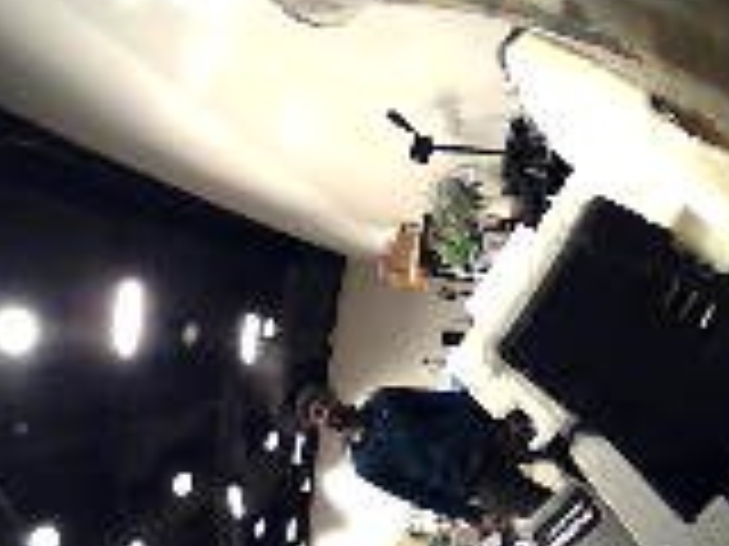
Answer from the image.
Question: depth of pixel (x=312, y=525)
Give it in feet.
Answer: 22 ft.

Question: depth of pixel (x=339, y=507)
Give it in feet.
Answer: 21 ft.

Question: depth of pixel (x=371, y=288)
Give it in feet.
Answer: 22 ft.

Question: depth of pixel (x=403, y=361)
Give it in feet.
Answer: 21 ft.

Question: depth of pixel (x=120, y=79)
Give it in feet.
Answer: 4 ft.

